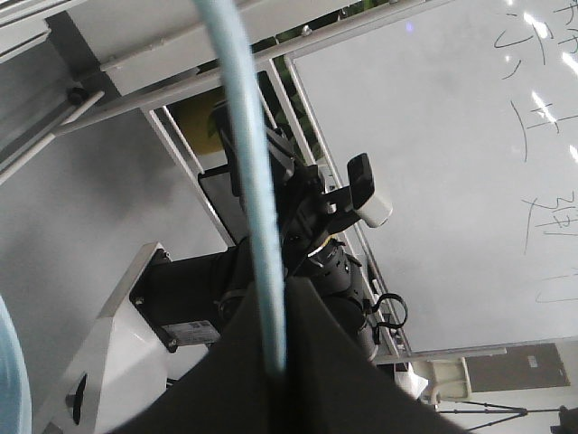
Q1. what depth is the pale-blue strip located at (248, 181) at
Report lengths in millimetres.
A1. 76 millimeters

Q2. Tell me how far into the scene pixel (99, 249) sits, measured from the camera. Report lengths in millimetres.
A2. 1427 millimeters

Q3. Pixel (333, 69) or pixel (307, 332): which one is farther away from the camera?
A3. Pixel (333, 69)

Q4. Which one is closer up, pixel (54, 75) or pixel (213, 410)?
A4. Pixel (213, 410)

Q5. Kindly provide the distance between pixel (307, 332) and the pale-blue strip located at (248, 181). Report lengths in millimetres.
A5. 33 millimeters

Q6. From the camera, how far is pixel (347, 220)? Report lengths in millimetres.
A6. 408 millimeters

